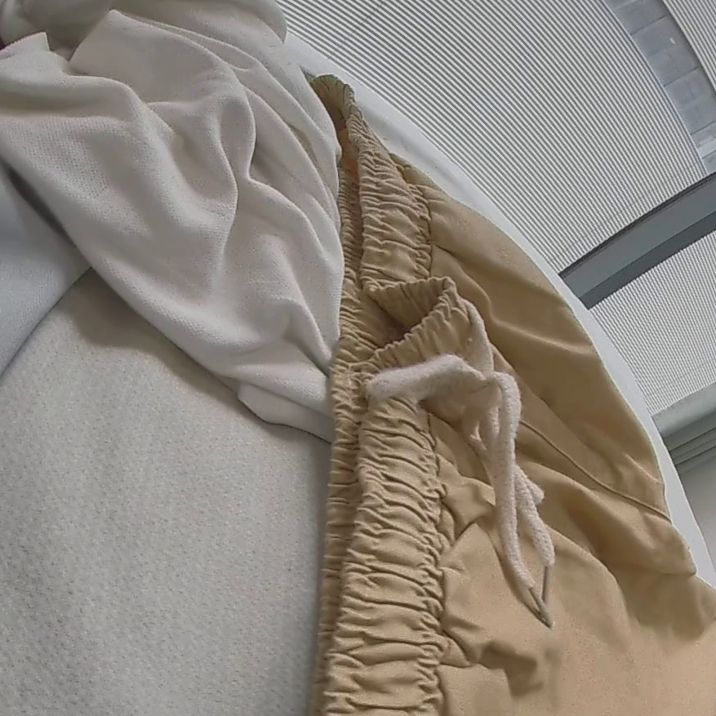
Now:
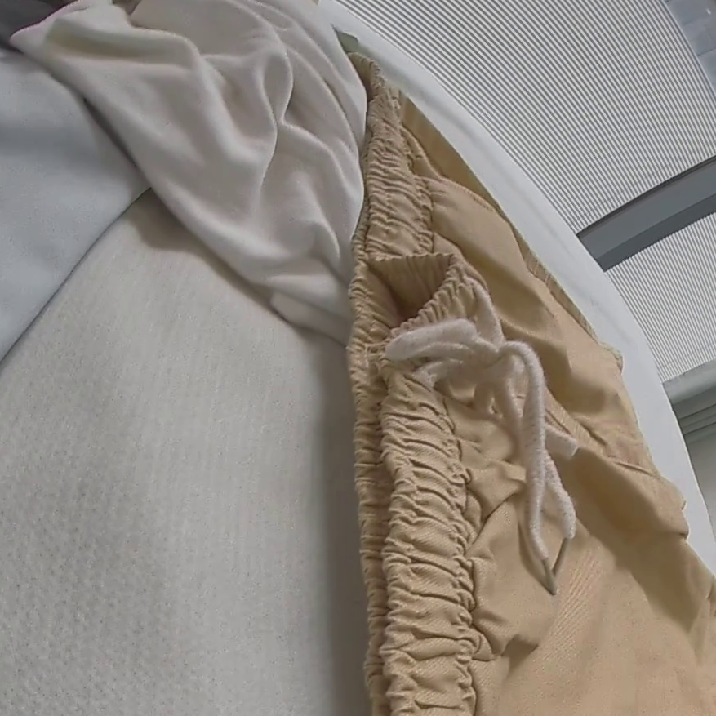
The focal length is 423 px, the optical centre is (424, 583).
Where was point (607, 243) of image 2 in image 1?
[587, 283]
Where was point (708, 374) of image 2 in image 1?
[695, 405]
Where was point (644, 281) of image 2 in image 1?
[626, 318]
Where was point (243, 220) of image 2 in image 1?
[203, 299]
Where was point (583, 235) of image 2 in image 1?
[564, 275]
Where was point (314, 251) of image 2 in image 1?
[289, 334]
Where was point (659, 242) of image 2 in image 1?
[639, 278]
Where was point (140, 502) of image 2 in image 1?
[88, 704]
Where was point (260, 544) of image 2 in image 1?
out of view
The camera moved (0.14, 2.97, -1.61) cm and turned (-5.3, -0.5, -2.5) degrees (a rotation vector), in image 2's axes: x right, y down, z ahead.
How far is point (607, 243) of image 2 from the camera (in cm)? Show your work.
Same point in image 1: (587, 283)
Lens distortion: too large to triangulate
Depth ≈ 102.1 cm
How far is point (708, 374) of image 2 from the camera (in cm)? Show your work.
Same point in image 1: (695, 405)
Lens distortion: too large to triangulate
Depth ≈ 146.1 cm
